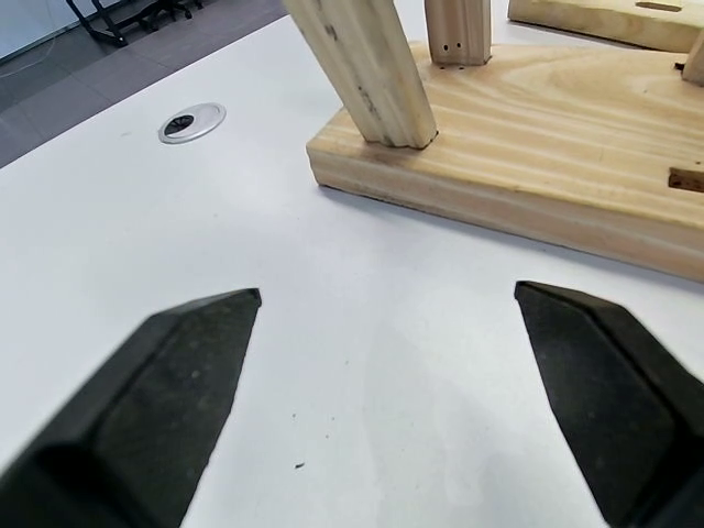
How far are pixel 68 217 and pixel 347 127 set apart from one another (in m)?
0.221

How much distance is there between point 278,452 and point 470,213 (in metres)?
0.145

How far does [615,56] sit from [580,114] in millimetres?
74

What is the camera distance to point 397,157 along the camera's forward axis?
18.5cm

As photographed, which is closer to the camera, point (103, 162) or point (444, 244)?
point (444, 244)

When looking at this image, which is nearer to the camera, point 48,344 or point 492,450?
point 492,450

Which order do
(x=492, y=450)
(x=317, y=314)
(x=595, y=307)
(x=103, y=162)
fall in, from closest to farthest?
(x=595, y=307) → (x=492, y=450) → (x=317, y=314) → (x=103, y=162)

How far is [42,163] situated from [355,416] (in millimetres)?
380

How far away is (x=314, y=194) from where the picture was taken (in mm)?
221

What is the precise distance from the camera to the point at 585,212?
14.8 centimetres

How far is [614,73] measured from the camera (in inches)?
7.82

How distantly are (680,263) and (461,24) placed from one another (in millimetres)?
186

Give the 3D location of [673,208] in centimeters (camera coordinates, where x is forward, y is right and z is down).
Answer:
(13.7, 12.7, -3.0)

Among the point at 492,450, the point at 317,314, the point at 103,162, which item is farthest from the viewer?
the point at 103,162

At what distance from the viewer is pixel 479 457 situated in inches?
4.65

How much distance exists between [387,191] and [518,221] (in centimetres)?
7.4

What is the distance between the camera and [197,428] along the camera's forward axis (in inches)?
2.58

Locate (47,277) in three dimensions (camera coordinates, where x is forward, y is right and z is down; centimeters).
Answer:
(21.3, -20.5, -0.2)

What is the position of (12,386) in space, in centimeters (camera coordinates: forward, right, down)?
(16.8, -18.2, 5.4)

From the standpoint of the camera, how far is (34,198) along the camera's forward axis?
0.273 meters

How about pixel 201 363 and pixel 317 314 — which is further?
pixel 317 314

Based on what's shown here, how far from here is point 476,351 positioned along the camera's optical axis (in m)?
0.140

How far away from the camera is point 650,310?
0.141m
